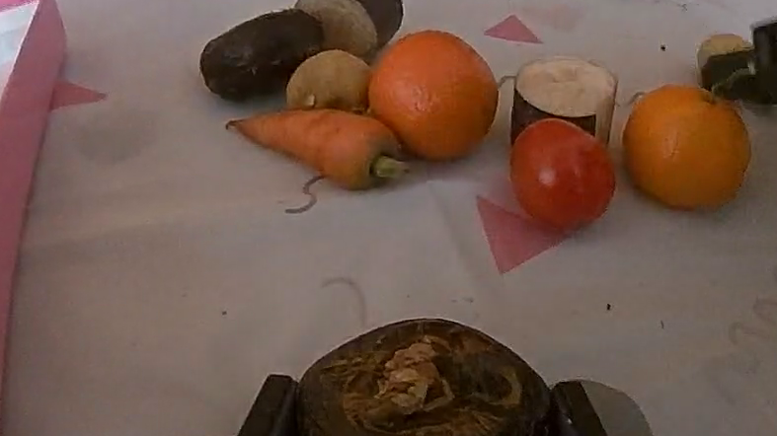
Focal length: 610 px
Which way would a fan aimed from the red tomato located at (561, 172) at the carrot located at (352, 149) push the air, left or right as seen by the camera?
left
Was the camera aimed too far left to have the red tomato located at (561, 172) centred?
yes
